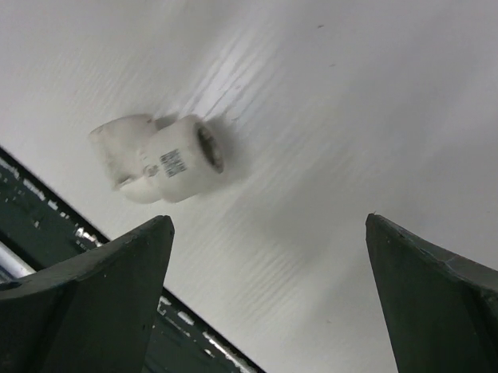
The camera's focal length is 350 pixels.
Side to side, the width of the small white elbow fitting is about 2.2 inches.
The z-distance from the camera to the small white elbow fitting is 6.3 inches.
